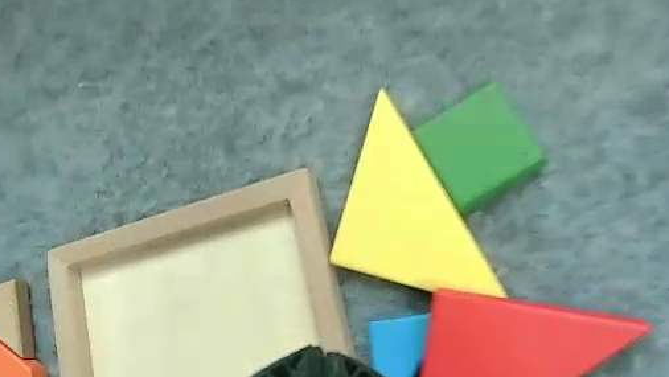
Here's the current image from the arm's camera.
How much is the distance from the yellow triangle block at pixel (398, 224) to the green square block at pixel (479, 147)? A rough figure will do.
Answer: 4 centimetres
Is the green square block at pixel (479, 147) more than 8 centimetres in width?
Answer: no
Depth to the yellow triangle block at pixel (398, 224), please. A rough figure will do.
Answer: 21 centimetres
